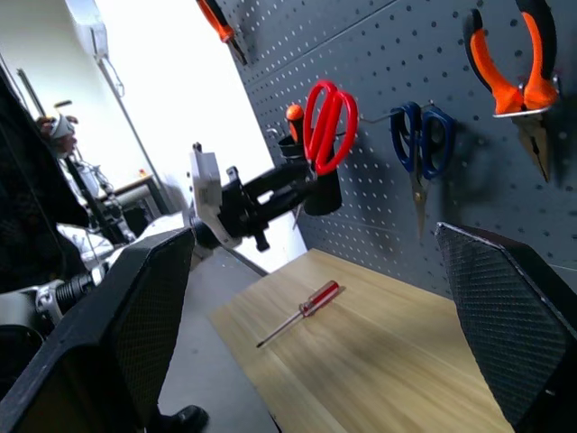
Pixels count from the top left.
* **which farther the red-handled screwdriver near (299, 311) or the blue-handled scissors near (420, 144):** The red-handled screwdriver.
* **shallower of the point at (508, 137) and the point at (317, 57):** The point at (508, 137).
* **the point at (59, 194) z-depth:** 879 mm.
* **the point at (361, 345) depth estimate:** 488 mm.
* **the point at (313, 327) depth:** 561 mm.
